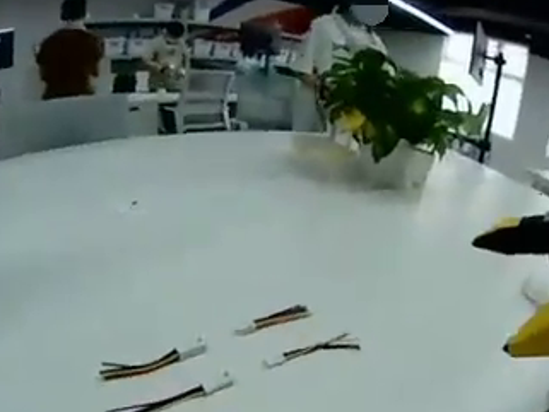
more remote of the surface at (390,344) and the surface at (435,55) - The surface at (435,55)
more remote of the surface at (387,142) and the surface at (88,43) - The surface at (88,43)
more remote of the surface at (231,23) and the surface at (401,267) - The surface at (231,23)
